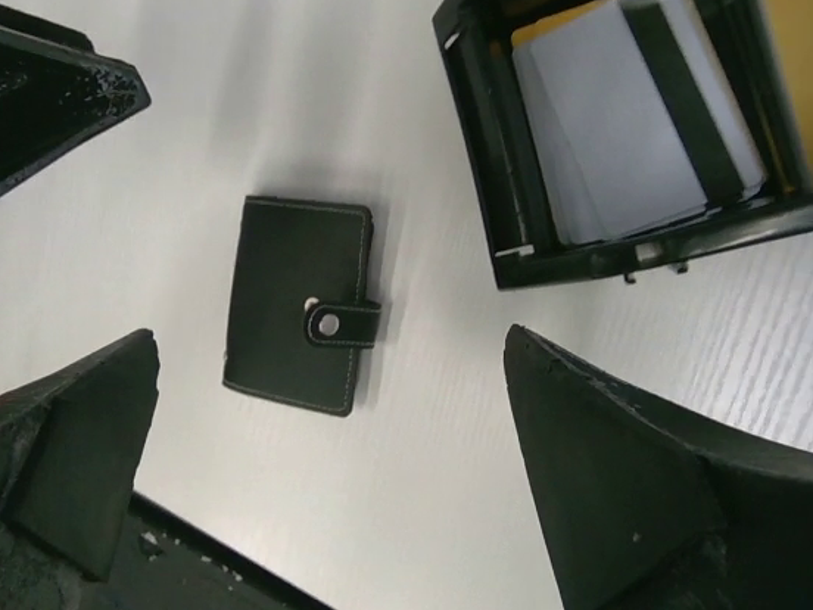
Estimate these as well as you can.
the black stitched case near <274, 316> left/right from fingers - Left: 33 mm.
